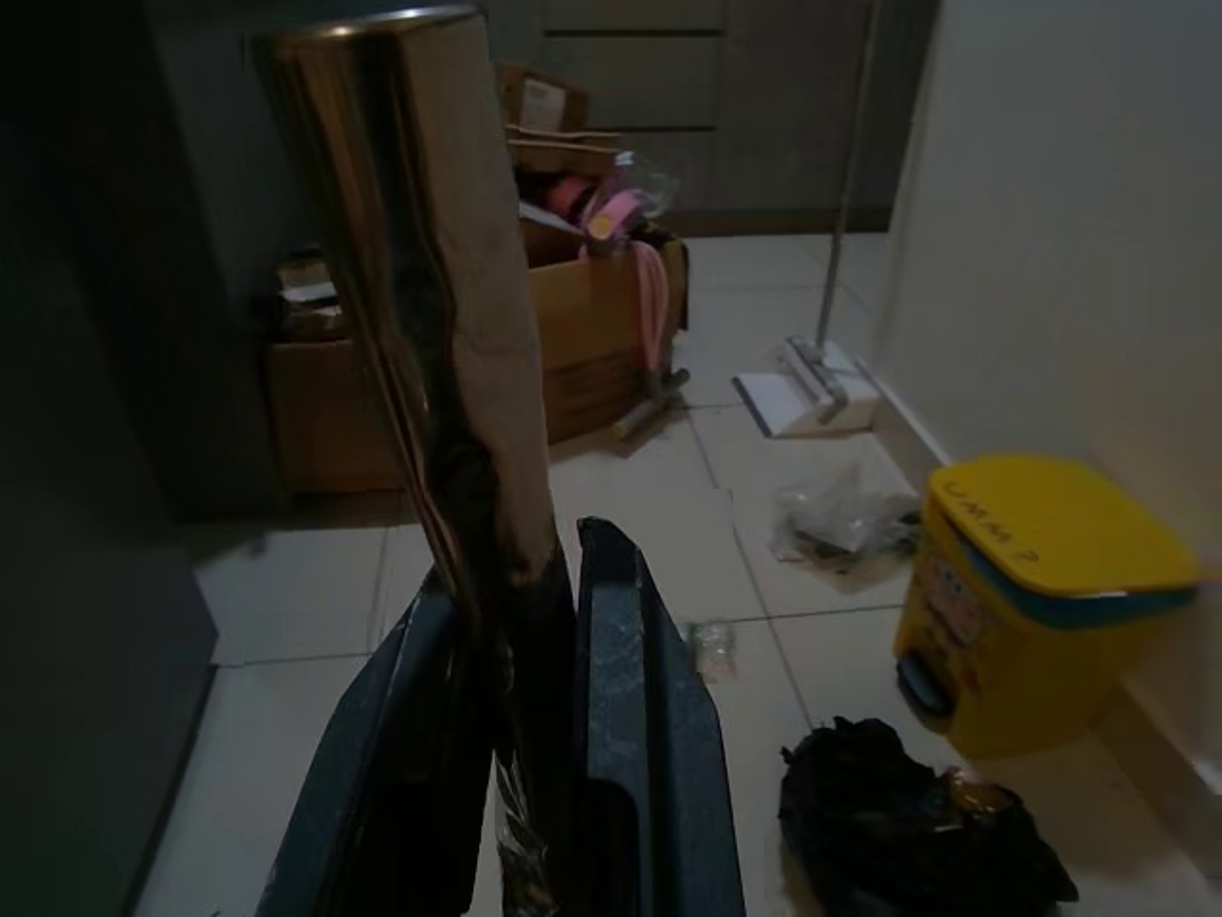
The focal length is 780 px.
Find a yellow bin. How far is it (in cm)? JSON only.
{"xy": [1043, 602], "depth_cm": 72.9}
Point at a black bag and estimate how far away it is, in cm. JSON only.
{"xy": [927, 841], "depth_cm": 73.9}
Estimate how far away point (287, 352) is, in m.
1.058
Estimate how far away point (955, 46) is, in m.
1.058
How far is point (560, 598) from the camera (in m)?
0.078
